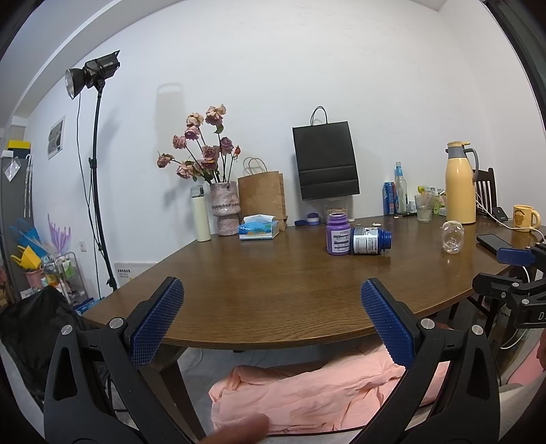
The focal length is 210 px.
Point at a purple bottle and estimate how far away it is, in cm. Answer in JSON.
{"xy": [338, 229], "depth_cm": 48.7}
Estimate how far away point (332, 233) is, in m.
0.50
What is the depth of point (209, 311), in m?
0.30
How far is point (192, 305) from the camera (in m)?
0.33
